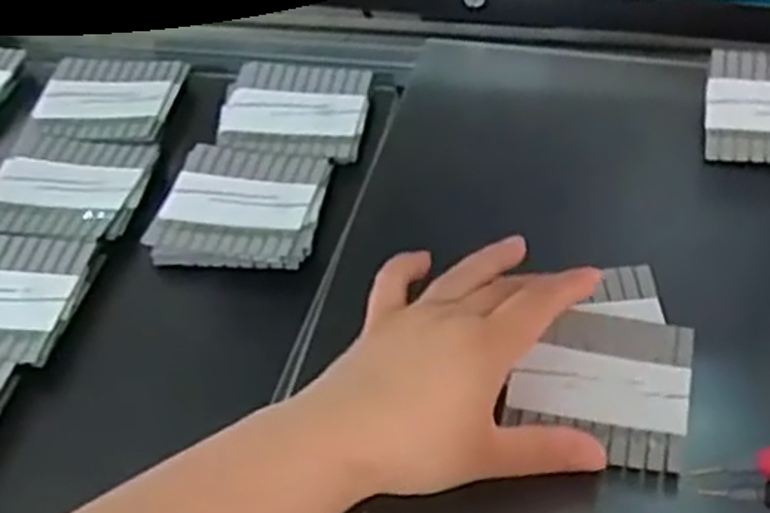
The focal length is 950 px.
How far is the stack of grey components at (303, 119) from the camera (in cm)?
55.4
